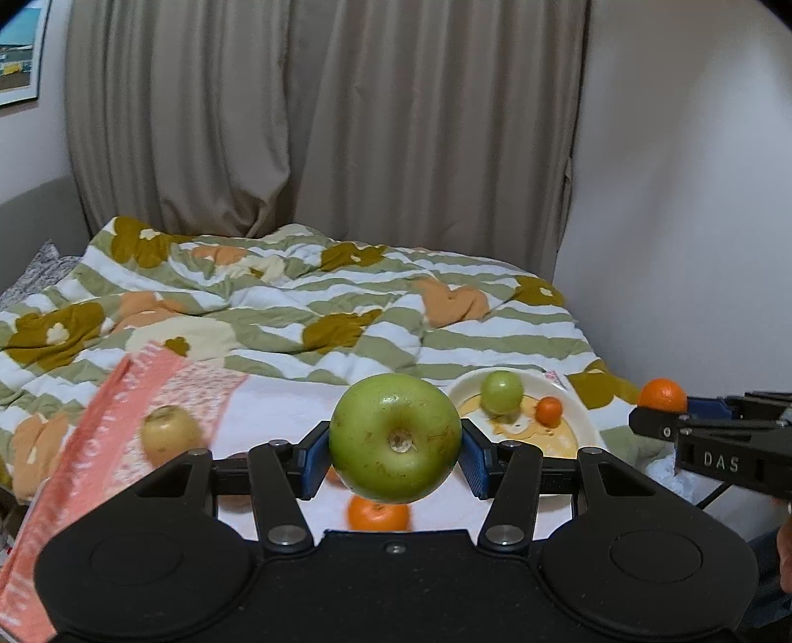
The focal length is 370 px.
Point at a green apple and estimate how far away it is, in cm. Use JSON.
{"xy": [394, 427], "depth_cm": 12.6}
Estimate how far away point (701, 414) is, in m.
0.181
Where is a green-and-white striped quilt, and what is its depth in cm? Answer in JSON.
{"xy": [298, 304], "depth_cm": 96.3}
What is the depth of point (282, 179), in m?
1.212
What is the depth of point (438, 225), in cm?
149.9
